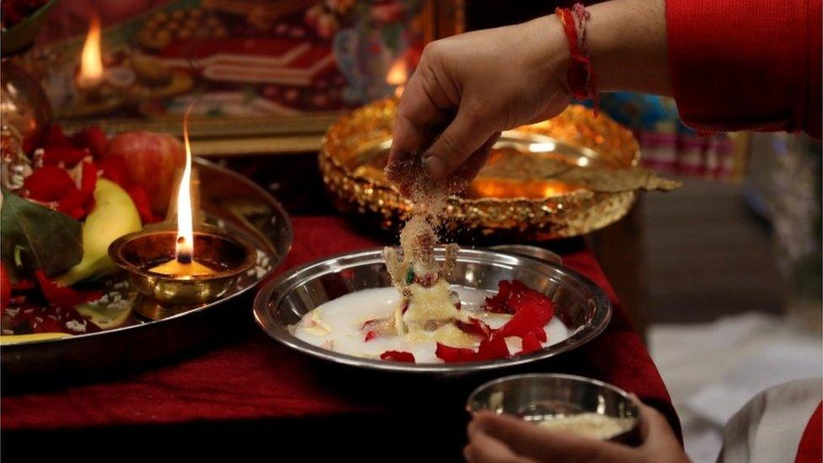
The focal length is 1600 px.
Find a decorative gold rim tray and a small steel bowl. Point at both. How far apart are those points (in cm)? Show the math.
Decorative gold rim tray: at (489, 208), depth ≈ 106.8 cm
Small steel bowl: at (465, 273), depth ≈ 99.2 cm
Offset in the image plane ≈ 4.5 cm
Depth offset = 106.8 − 99.2 = 7.6 cm
Straight-line distance = √(offset in the image plane² + depth offset²) = √(4.5² + 7.6²) = 8.8 cm
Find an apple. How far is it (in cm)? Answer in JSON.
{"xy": [150, 163], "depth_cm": 111.5}
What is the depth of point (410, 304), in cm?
91.2
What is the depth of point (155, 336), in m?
0.887
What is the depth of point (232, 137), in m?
1.304
